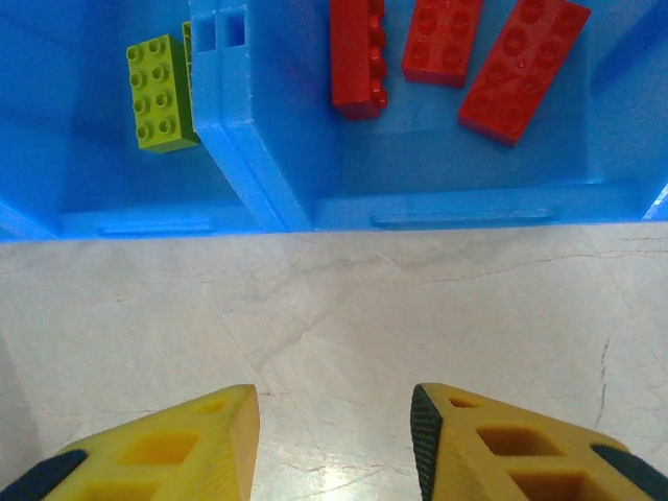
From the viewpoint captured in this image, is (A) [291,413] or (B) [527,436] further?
(A) [291,413]

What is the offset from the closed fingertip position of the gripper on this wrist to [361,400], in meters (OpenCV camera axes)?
(0.018, 0.053, 0.149)

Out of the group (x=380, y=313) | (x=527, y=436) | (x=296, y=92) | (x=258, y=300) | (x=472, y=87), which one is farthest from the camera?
(x=258, y=300)

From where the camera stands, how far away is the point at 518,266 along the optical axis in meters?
0.215

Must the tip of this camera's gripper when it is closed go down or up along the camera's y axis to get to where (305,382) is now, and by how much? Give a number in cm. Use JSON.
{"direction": "down", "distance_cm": 4.5}

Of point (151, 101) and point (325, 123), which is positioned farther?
point (151, 101)

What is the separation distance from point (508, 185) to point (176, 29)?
0.227m

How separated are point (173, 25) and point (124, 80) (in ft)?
0.164

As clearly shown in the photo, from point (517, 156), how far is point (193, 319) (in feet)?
0.719

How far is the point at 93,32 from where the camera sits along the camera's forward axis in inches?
10.05

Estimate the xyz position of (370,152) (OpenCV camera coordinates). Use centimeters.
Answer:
(2.3, -5.6, 23.1)

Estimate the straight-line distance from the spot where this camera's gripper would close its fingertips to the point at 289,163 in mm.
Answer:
97

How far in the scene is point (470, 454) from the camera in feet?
0.200

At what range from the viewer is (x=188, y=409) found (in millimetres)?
77

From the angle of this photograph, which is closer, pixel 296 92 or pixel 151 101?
pixel 296 92

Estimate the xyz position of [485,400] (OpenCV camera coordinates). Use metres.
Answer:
(0.031, 0.029, 0.080)

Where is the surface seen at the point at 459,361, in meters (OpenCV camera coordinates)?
(0.072, 0.060, 0.225)

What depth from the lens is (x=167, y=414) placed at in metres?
0.075

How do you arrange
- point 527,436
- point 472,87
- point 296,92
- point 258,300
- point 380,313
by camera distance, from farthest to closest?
point 258,300, point 380,313, point 472,87, point 296,92, point 527,436

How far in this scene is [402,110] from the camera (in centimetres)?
22.5

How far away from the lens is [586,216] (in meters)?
0.155

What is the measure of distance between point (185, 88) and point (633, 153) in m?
0.233

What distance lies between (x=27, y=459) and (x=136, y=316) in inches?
6.40

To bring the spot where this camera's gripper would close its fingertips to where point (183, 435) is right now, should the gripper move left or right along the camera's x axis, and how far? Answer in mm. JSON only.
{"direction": "left", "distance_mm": 27}

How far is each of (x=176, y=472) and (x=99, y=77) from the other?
10.87 inches

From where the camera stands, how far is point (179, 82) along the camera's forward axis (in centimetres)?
24.5

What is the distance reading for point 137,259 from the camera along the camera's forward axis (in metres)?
0.284
